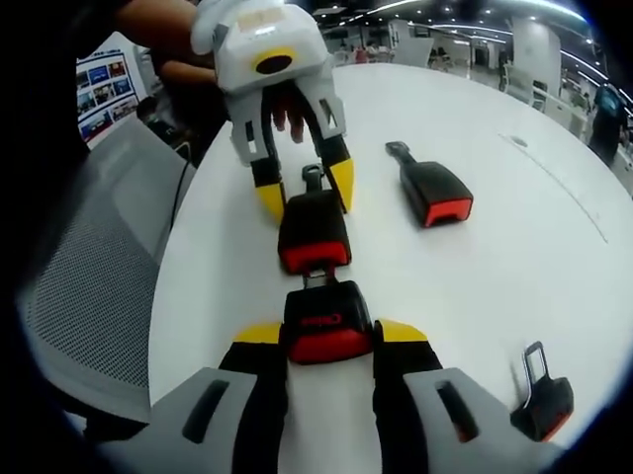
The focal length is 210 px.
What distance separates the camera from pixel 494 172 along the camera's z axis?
7.48 inches

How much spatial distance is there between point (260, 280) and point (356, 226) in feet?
0.299

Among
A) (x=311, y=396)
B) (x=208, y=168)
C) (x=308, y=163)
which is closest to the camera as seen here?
(x=311, y=396)

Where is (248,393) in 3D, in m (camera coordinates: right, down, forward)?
(-0.024, 0.051, 0.049)

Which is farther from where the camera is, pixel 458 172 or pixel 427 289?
pixel 458 172

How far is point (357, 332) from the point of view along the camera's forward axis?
98mm

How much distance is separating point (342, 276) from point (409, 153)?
7.34 inches

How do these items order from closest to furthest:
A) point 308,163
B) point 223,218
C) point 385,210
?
point 385,210 → point 223,218 → point 308,163

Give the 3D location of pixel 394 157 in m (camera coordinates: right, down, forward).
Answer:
(0.088, -0.095, 0.235)

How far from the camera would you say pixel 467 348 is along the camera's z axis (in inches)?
3.71

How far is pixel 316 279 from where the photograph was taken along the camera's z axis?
138mm

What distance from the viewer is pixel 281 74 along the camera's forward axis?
0.342 feet

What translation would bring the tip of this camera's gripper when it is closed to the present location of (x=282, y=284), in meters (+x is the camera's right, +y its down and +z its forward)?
(-0.034, -0.024, 0.027)

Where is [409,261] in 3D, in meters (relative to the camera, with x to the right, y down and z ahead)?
(0.065, 0.020, 0.145)

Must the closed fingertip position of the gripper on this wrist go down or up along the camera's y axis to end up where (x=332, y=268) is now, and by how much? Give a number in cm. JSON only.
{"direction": "up", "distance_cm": 3.9}

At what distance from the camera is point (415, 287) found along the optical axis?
13.1 centimetres

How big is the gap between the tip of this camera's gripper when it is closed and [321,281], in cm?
3.2

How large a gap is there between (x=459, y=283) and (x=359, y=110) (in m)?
0.387

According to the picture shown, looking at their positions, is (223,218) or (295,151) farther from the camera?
(295,151)

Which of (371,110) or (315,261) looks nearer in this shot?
(315,261)

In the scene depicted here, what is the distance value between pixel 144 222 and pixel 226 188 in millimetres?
145

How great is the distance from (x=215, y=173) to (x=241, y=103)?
21.3cm

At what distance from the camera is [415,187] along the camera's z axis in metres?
0.162

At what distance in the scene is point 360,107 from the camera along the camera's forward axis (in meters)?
0.391

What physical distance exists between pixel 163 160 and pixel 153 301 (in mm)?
264

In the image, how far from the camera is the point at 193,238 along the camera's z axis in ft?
0.689

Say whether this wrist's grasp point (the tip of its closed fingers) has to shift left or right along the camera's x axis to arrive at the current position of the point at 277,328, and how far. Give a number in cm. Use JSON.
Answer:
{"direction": "left", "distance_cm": 2.7}
